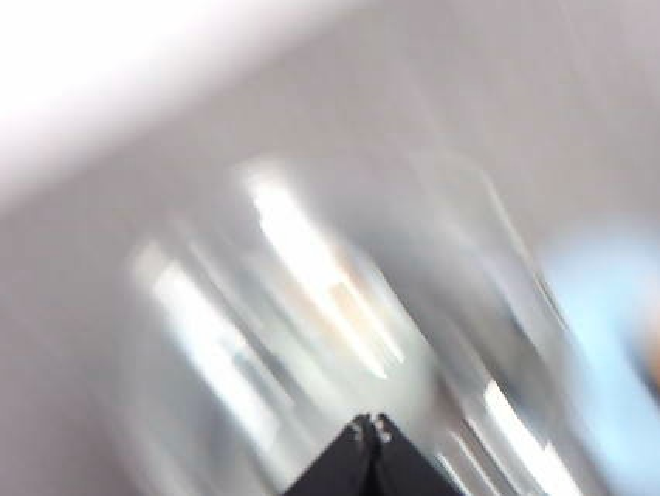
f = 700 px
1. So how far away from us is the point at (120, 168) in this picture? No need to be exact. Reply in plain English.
I'd estimate 767 millimetres.
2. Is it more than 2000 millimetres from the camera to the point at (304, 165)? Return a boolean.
False
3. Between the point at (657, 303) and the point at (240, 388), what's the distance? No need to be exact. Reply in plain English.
Just about 332 millimetres.
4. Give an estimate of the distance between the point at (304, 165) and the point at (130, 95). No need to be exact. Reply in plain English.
They're about 250 millimetres apart.
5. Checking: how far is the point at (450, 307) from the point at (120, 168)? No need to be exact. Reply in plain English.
Best guess: 445 millimetres.
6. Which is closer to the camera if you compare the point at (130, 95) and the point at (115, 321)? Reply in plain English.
It looks like the point at (115, 321) is nearer.
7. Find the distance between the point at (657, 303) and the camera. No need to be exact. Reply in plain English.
540 millimetres, roughly.
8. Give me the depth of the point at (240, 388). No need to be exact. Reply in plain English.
Roughly 443 millimetres.
